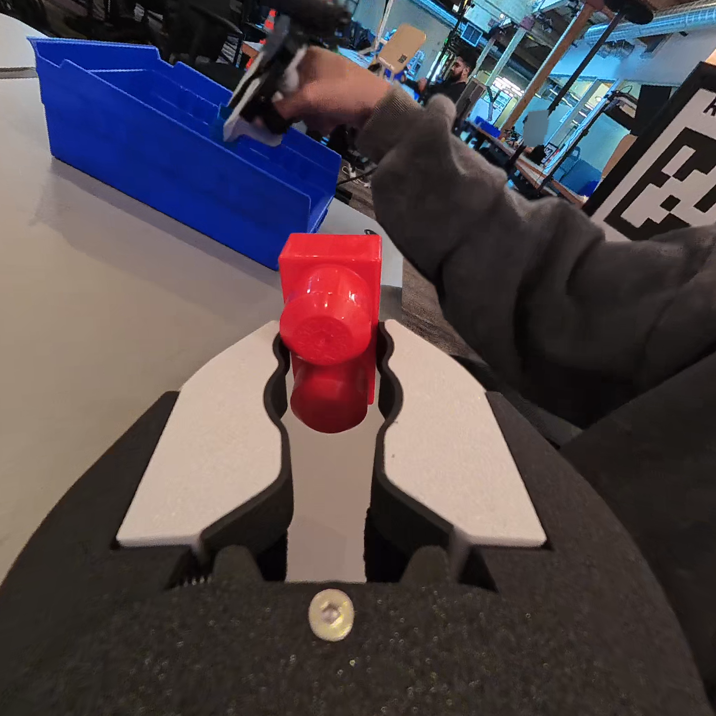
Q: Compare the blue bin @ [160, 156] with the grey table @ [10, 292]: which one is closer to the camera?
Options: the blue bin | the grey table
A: the grey table
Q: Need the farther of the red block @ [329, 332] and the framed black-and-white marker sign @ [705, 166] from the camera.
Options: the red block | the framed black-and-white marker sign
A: the framed black-and-white marker sign
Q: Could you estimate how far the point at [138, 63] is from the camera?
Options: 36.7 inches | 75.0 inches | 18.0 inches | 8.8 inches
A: 18.0 inches
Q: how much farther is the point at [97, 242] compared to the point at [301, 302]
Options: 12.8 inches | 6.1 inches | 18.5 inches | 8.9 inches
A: 8.9 inches
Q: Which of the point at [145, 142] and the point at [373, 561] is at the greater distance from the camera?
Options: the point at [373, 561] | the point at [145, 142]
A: the point at [145, 142]
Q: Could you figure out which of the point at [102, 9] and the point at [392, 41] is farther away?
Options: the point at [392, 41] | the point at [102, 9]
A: the point at [102, 9]
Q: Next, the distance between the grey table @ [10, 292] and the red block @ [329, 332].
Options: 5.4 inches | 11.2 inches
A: 11.2 inches
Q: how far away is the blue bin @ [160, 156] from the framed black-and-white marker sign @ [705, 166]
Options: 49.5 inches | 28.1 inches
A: 28.1 inches
